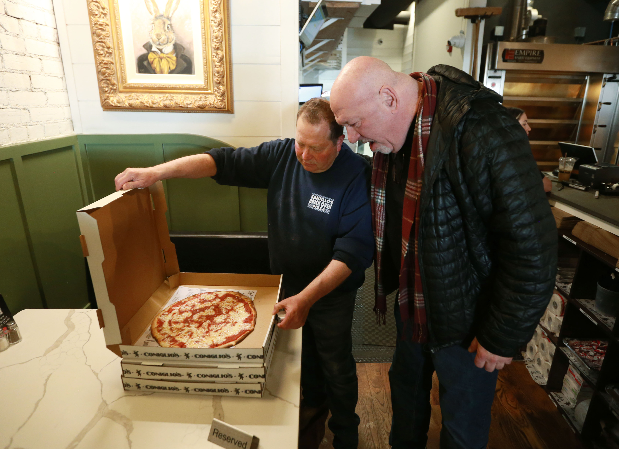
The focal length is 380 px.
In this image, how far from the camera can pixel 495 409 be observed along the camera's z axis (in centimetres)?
204

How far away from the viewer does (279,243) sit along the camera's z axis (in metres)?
1.56

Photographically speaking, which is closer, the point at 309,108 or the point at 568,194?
the point at 309,108

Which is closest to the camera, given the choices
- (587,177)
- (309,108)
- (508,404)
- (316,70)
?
(309,108)

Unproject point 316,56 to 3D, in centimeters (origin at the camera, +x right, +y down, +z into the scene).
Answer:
(10, -232, 525)

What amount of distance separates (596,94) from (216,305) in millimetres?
5188

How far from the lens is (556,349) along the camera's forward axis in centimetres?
215

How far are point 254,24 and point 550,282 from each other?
193cm

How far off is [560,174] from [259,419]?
9.31 feet

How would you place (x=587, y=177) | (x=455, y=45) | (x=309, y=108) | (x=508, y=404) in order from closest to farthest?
(x=309, y=108) → (x=508, y=404) → (x=587, y=177) → (x=455, y=45)

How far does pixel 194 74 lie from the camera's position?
2.16m

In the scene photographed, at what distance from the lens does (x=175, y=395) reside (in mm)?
960

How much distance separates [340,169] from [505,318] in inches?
29.9

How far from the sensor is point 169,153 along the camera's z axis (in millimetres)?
2300

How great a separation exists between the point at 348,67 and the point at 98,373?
111 cm

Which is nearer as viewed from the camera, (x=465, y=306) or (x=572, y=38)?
(x=465, y=306)

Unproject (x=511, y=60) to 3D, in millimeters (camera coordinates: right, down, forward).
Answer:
(2194, -1784, 4130)

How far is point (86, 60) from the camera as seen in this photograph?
2147 mm

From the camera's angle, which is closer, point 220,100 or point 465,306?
point 465,306

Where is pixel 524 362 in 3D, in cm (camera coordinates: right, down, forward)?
(139, 89, 245)

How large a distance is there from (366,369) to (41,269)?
1.88 metres

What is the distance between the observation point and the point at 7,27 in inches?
66.8

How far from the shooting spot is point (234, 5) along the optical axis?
2.08m
